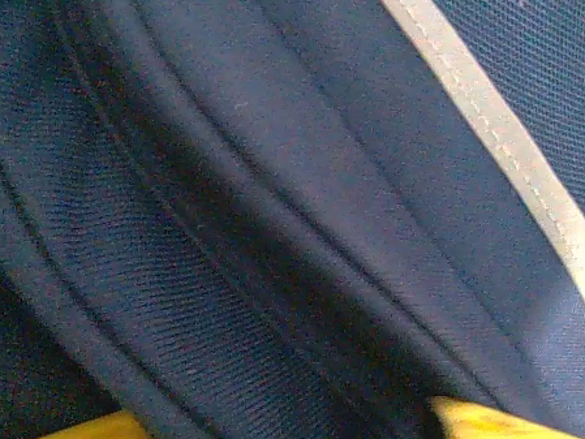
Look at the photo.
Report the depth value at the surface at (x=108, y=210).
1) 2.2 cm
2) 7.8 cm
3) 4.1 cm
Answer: 2) 7.8 cm
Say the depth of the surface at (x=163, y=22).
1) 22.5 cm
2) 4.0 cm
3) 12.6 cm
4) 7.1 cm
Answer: 4) 7.1 cm
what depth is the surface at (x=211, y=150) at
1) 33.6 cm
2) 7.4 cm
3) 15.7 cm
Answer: 2) 7.4 cm
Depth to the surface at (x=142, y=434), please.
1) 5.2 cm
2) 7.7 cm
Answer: 2) 7.7 cm
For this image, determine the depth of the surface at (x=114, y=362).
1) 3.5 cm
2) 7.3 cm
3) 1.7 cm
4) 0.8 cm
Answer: 2) 7.3 cm
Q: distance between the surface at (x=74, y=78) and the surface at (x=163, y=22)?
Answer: 1.8 cm
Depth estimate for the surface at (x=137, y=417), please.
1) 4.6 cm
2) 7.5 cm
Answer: 2) 7.5 cm
